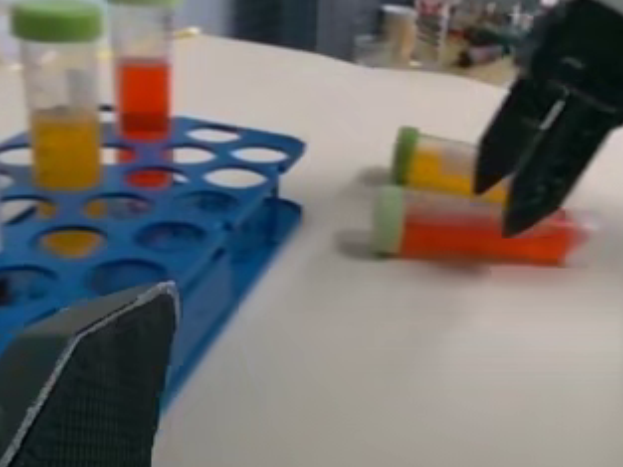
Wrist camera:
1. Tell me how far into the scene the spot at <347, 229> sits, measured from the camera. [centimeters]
Approx. 42.0 cm.
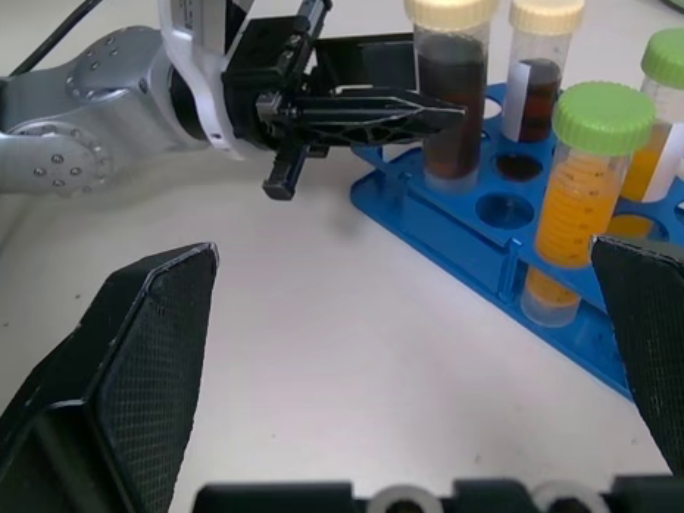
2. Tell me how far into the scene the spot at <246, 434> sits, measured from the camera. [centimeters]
Approx. 25.4 cm.
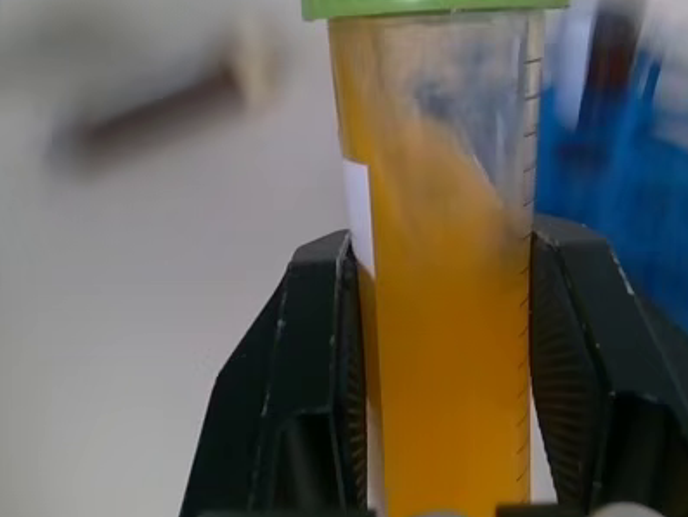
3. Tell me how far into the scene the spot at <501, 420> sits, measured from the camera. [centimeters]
Approx. 9.9 cm.
